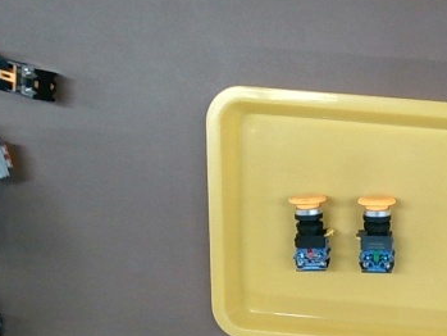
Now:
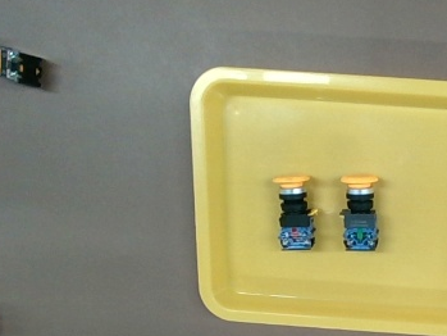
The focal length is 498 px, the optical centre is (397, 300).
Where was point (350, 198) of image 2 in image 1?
[367, 220]
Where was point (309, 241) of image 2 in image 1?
[324, 262]
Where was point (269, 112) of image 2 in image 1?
[286, 130]
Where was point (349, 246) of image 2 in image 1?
[364, 268]
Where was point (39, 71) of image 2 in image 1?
[53, 86]
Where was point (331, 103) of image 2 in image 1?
[349, 123]
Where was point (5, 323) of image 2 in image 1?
out of view
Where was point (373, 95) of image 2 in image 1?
[392, 116]
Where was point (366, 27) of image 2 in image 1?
[387, 47]
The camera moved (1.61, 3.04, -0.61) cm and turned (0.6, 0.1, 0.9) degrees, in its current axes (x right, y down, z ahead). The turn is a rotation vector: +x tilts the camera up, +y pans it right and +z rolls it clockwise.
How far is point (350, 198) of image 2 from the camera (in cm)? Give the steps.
In image 1: (367, 220)
Lens distortion: small
With the camera's turn undone = (367, 220) rotated by (-0.6, -0.1, -0.9) degrees = (365, 226)
Disparity in y = 226 - 198 = 28 px
Pixels from centre = 226 - 300 = -74 px
Depth = (focal length × move down - pixels from centre × move ahead) / disparity = (498 × 3.04 - (-74) × (-0.61)) / 28 = (1513.92 - 45.14) / 28 = 1468.78 / 28 = 52.5 cm
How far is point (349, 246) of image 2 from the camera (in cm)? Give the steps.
In image 1: (364, 268)
Lens distortion: small
With the camera's turn undone = (364, 268) rotated by (-0.6, -0.1, -0.9) degrees = (363, 274)
Disparity in y = 274 - 246 = 28 px
Pixels from centre = 274 - 300 = -26 px
Depth = (focal length × move down - pixels from centre × move ahead) / disparity = (498 × 3.04 - (-26) × (-0.61)) / 28 = (1513.92 - 15.86) / 28 = 1498.06 / 28 = 53.5 cm
